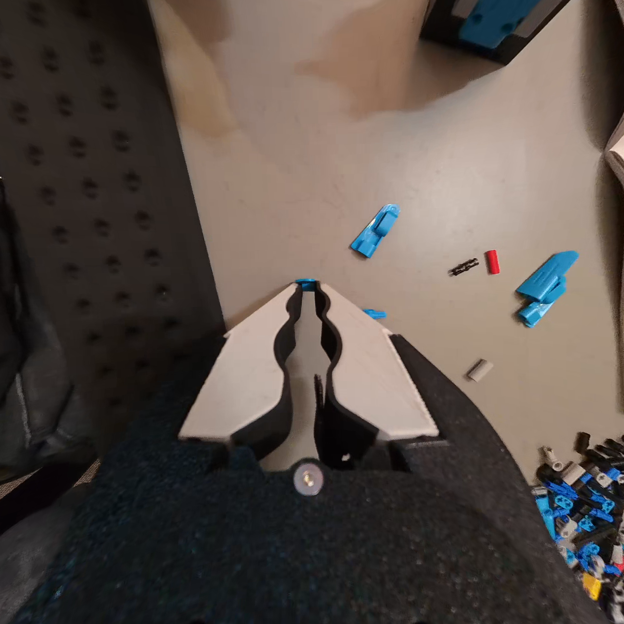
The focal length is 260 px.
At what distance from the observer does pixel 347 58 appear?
15.7 cm

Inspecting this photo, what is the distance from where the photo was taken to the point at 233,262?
0.17 m

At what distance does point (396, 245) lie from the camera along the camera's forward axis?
174 mm

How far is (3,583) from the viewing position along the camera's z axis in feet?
0.41

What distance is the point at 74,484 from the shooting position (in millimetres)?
319

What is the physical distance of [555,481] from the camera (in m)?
0.19

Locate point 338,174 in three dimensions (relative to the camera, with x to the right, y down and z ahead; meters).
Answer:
(0.017, -0.088, 0.167)

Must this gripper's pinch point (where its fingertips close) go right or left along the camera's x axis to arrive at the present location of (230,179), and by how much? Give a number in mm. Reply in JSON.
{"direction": "left", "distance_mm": 51}

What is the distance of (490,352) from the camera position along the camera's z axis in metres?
0.19

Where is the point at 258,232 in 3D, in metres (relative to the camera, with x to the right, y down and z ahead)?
(-0.035, -0.052, 0.172)

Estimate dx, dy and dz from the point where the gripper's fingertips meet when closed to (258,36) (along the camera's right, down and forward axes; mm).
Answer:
(-30, -147, 2)

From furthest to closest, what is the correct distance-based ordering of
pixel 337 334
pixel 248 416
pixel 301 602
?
1. pixel 337 334
2. pixel 248 416
3. pixel 301 602

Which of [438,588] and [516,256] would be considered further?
[516,256]

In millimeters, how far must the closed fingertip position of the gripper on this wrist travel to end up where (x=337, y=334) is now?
61

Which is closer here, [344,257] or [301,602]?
[301,602]

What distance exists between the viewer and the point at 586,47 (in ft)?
0.51

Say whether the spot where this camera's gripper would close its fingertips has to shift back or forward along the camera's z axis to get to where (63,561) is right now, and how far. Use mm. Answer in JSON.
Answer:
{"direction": "back", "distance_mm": 108}

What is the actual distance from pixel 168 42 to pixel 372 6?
12.2cm

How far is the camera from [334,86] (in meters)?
0.16

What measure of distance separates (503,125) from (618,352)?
0.18 meters

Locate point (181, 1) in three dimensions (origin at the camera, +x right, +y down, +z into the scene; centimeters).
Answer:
(-7.5, -17.9, 15.1)

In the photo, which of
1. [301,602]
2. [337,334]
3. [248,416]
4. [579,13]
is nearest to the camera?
[301,602]

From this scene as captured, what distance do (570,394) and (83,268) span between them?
1.100 ft

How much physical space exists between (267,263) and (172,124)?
9.8cm

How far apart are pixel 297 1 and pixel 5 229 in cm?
24.4

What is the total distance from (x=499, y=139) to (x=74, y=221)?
260 mm
